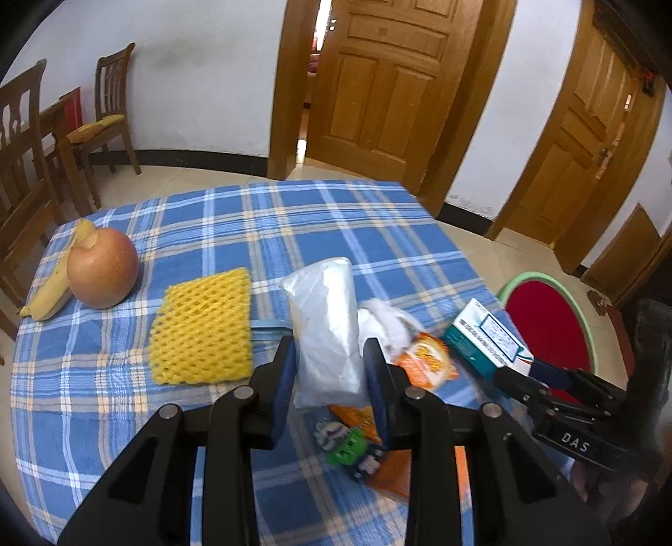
### Checking: how far is the blue plaid table at 294,219 from my camera right now? Use a full sentence.
The distance from the camera to the blue plaid table at 294,219 is 28.7 cm.

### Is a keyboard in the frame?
no

